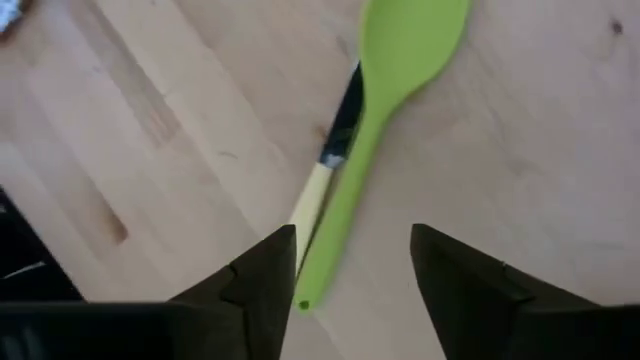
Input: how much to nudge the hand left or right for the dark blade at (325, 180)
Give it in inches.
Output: Left 0.3 inches.
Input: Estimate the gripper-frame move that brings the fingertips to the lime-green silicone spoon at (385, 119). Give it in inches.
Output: Right 0.8 inches, up 1.1 inches, forward 2.5 inches.
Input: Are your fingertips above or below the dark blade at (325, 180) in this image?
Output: Below.
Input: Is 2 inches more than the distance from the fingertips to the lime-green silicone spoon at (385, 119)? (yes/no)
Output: No.
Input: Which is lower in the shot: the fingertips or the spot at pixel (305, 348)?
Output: The spot at pixel (305, 348).
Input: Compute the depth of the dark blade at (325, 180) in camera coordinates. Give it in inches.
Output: Approximately 7.0 inches.
